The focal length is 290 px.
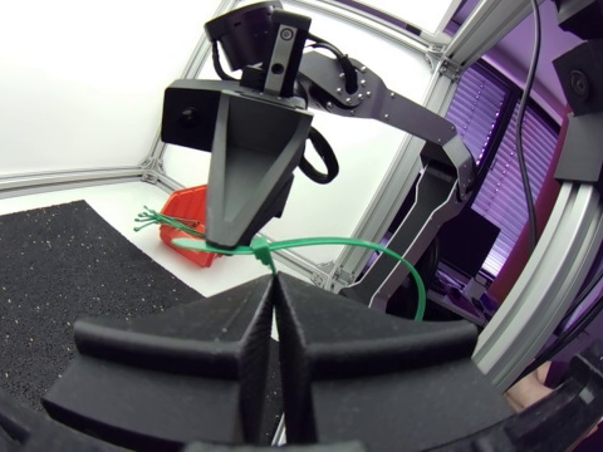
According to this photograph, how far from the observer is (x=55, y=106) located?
0.422 metres

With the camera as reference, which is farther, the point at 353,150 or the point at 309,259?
the point at 309,259

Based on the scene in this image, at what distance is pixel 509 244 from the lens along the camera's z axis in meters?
2.284

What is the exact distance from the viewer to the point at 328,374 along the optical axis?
0.126 feet

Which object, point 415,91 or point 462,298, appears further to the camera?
point 462,298

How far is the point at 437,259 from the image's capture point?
837 millimetres

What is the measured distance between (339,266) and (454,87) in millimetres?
625

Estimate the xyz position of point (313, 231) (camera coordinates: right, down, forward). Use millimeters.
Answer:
(36, 17, 853)

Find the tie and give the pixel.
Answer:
(388, 251)

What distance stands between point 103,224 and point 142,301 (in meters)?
0.235

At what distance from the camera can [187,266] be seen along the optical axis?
1.905ft

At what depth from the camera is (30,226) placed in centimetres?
34.5

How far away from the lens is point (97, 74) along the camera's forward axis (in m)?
0.488

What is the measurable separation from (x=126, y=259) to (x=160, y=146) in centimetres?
53.9

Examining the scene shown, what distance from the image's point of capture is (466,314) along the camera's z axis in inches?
51.38

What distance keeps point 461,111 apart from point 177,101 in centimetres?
276.3

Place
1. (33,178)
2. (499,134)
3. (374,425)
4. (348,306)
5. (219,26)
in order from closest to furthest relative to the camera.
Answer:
1. (374,425)
2. (348,306)
3. (219,26)
4. (33,178)
5. (499,134)

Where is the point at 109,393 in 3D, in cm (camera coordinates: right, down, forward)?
(-2.6, 2.4, 2.8)
